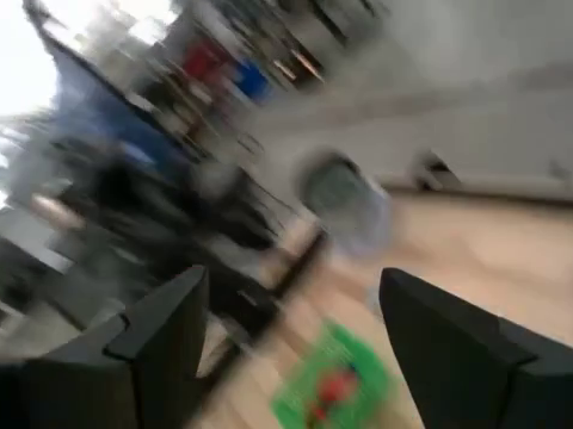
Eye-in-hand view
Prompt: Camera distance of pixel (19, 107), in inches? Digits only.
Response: 126.3

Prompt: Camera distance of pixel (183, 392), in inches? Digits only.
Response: 3.2

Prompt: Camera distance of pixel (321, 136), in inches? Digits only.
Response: 139.9

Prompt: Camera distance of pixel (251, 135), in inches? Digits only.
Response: 177.5

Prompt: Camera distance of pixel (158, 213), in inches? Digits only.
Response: 17.6

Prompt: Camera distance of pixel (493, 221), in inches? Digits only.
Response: 22.5

